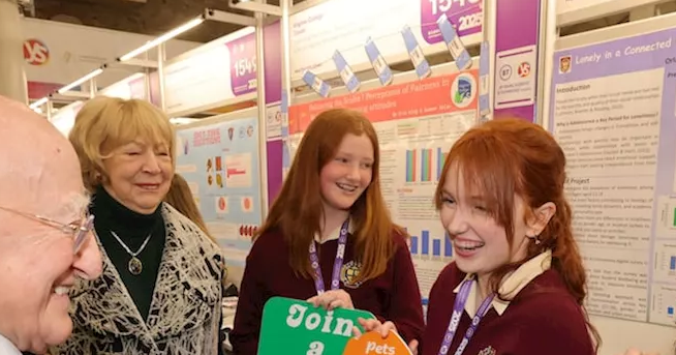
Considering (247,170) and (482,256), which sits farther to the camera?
(247,170)

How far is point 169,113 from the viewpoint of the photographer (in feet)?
17.0

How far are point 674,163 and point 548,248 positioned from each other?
92 cm

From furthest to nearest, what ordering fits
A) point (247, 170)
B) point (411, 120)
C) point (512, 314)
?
point (247, 170) → point (411, 120) → point (512, 314)

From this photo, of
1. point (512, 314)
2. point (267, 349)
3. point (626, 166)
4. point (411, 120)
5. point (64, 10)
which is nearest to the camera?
point (512, 314)

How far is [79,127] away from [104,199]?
30cm

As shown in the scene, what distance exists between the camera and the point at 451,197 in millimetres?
1308

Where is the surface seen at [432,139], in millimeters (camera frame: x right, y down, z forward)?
(478, -181, 2763)

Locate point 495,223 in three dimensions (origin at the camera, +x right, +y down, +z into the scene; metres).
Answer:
(0.36, 0.11, 1.23)

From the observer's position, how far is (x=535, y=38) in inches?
90.4

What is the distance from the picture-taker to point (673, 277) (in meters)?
1.85

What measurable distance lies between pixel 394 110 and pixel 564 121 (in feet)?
3.23

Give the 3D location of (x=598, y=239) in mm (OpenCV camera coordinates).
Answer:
(1012, 246, 2081)

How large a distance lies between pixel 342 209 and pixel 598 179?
3.28 feet

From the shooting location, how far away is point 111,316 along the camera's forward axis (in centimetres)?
153

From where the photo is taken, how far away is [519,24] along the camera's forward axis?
2.36 m

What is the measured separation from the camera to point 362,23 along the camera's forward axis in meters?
3.14

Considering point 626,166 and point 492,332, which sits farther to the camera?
point 626,166

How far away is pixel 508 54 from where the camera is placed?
241 centimetres

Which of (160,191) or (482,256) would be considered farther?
(160,191)

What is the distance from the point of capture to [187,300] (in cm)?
165

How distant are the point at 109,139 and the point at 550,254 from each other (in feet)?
4.40

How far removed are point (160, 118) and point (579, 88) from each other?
1.57 m
